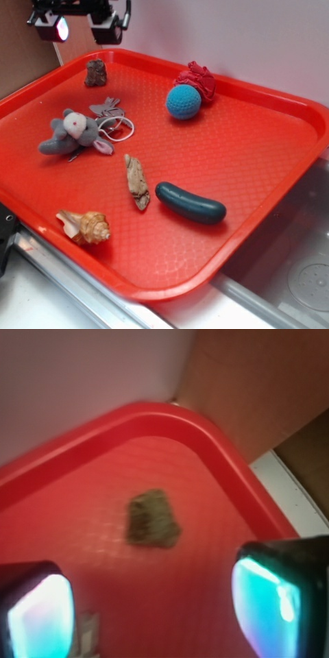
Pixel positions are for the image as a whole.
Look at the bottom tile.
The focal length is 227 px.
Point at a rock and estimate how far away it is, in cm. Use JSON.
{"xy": [151, 520], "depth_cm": 11.3}
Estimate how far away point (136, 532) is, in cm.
12.2
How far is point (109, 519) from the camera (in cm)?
14.4
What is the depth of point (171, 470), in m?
0.158
